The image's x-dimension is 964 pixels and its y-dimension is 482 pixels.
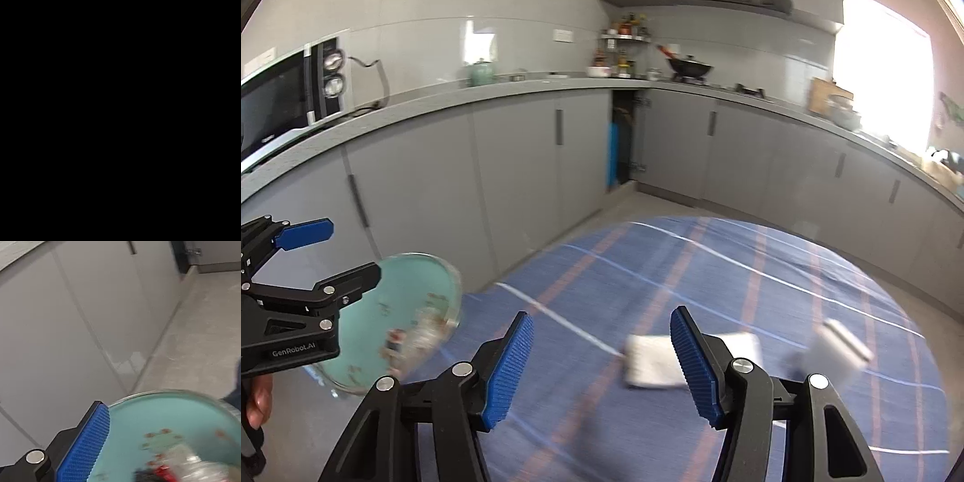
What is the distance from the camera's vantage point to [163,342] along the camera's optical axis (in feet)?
4.401

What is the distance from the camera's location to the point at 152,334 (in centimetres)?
121.2

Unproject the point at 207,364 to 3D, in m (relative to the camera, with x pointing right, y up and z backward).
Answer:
(0.389, -0.014, -1.122)

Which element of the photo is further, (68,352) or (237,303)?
(237,303)

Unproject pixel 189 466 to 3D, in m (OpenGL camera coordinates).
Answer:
(0.067, -0.113, -0.255)

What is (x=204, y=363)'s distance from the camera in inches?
44.60

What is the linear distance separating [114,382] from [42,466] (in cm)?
90.4

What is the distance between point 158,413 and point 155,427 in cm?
3.1

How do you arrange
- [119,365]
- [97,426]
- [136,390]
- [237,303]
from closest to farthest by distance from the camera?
[97,426], [119,365], [136,390], [237,303]

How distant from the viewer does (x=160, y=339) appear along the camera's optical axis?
130.9cm

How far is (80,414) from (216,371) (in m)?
0.615

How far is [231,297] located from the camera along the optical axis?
142.8 centimetres

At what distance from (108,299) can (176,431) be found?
681 mm

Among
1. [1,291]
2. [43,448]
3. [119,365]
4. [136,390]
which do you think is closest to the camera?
[1,291]

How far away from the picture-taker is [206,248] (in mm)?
1632

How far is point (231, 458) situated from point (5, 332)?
549 mm

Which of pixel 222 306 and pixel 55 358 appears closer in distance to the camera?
pixel 55 358

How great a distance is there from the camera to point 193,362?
3.821ft

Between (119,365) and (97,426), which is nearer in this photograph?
(97,426)

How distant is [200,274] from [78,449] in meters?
1.919

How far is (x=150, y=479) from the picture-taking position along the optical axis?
13.55 inches

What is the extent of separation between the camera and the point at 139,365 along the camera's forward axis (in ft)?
3.678

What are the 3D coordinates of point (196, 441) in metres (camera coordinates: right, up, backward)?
(0.096, -0.108, -0.324)
